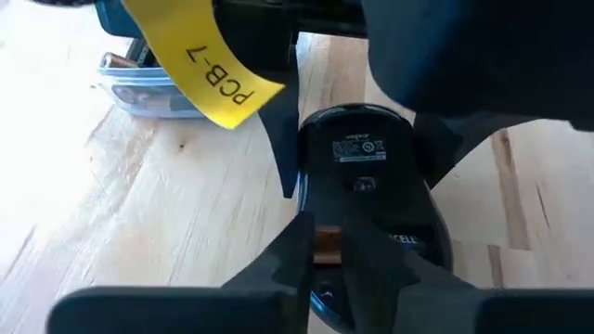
i need the depth for the spot at pixel (186, 256)
Options: 3.5 cm | 15.5 cm | 7.4 cm | 32.5 cm
=> 15.5 cm
i need the depth for the spot at pixel (101, 218)
Options: 12.0 cm | 16.9 cm
=> 16.9 cm
i need the depth for the spot at pixel (158, 253)
Options: 22.7 cm | 15.6 cm
=> 15.6 cm
i need the depth for the spot at pixel (67, 196)
Options: 17.7 cm | 33.7 cm | 9.3 cm
=> 17.7 cm
i need the depth for the spot at pixel (509, 193)
Options: 8.4 cm | 16.0 cm
=> 16.0 cm
i need the depth for the spot at pixel (111, 153)
Options: 52.0 cm | 19.0 cm | 31.4 cm | 11.5 cm
=> 19.0 cm
Does the gap between the lens and the spot at pixel (341, 259) exceed 20 cm?
Options: Yes | No
=> No
